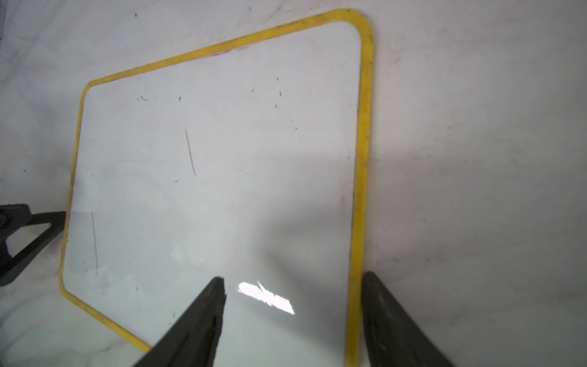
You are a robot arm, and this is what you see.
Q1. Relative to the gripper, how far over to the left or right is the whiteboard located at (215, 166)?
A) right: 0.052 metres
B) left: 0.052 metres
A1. B

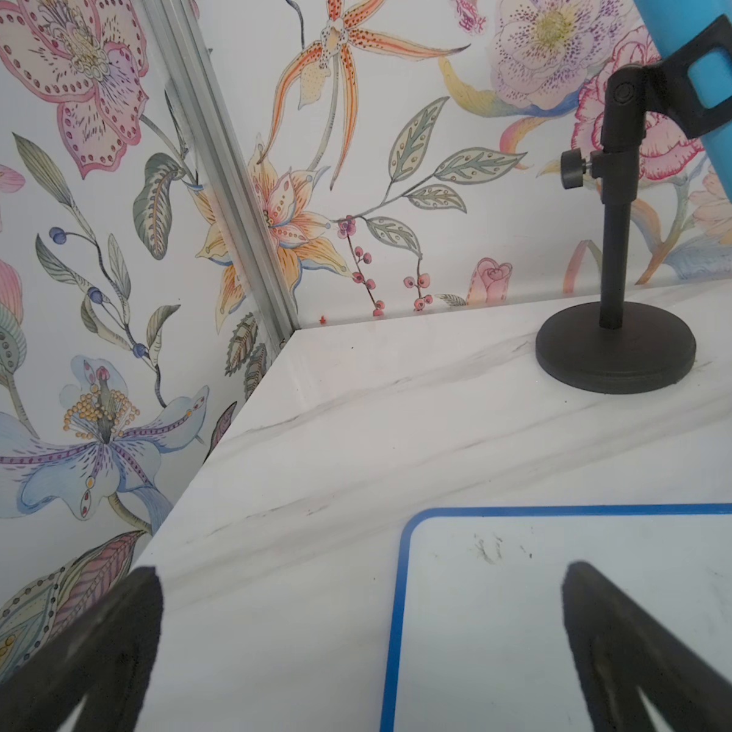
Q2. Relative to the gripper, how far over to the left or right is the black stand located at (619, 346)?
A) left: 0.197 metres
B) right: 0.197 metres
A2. B

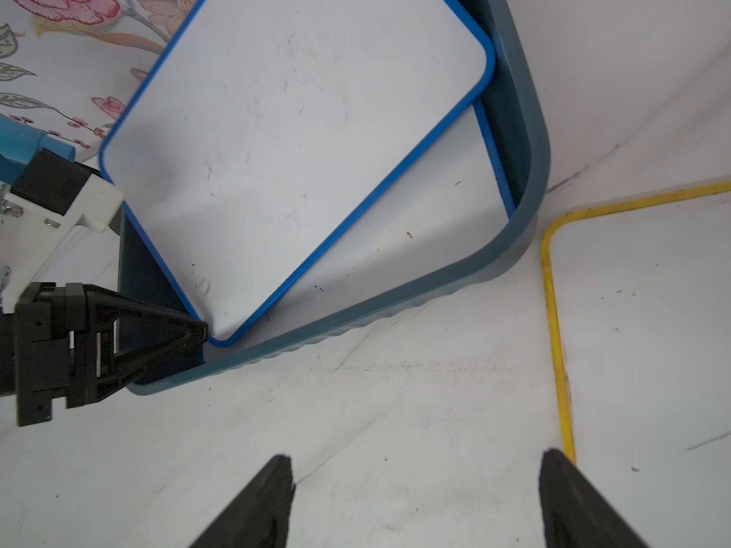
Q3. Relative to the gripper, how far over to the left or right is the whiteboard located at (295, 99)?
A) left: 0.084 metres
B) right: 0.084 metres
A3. A

